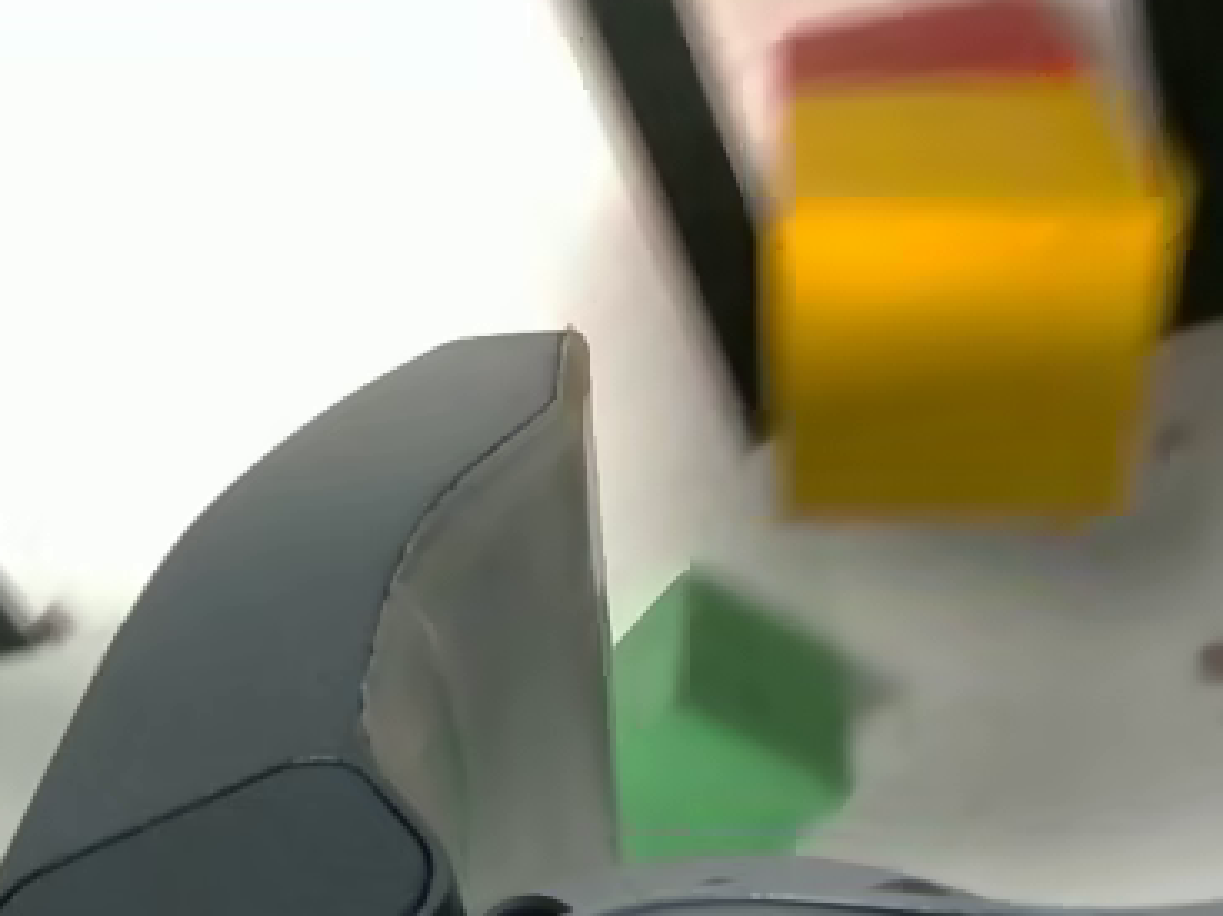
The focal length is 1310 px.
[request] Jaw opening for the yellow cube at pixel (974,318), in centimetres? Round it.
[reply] That'd be about 4 centimetres.
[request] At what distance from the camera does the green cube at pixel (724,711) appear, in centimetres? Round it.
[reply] About 24 centimetres from the camera.
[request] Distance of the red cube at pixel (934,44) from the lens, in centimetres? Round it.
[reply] Maybe 18 centimetres.
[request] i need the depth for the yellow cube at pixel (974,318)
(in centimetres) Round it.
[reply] That's 14 centimetres.
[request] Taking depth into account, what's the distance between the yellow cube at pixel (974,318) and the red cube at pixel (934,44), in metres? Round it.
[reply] Roughly 0.06 metres.
